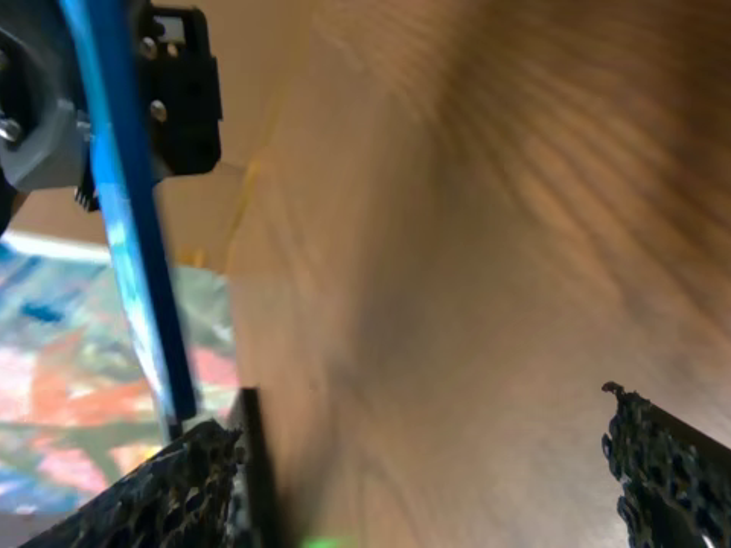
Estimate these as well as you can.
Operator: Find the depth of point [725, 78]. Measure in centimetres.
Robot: 17.3cm
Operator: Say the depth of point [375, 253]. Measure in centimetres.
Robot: 40.0cm
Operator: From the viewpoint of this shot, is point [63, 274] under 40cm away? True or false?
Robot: false
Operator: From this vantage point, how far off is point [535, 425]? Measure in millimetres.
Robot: 226mm
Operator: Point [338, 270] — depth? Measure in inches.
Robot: 18.1in
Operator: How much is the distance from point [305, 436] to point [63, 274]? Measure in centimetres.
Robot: 63.5cm
